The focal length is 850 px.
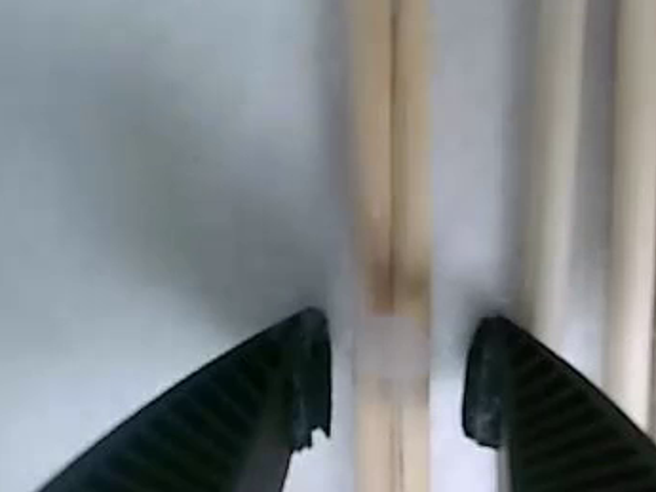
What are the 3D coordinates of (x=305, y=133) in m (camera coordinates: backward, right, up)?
(-0.132, -0.004, 0.017)

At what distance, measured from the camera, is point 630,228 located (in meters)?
0.132

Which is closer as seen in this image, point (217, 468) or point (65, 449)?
point (217, 468)

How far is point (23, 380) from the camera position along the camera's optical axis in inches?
5.75

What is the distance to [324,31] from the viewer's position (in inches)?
4.97

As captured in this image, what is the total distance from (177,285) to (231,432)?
0.041 meters

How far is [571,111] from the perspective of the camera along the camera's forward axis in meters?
0.126

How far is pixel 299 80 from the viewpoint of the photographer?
12.9cm

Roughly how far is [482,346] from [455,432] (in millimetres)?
25

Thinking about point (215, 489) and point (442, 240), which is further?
point (442, 240)

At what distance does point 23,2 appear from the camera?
0.124 meters

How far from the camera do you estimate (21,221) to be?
13.6 centimetres

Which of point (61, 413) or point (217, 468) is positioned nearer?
point (217, 468)

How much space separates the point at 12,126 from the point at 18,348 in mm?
37

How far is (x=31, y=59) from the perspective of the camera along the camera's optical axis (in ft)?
0.418

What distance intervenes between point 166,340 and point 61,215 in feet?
0.086

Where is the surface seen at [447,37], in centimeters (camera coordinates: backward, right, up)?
(-12.5, 1.8, 3.1)

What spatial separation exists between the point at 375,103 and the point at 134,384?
0.204 feet

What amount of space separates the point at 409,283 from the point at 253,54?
0.143 feet

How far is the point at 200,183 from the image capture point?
134mm

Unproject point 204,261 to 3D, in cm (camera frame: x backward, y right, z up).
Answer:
(-13.9, -2.0, -0.2)
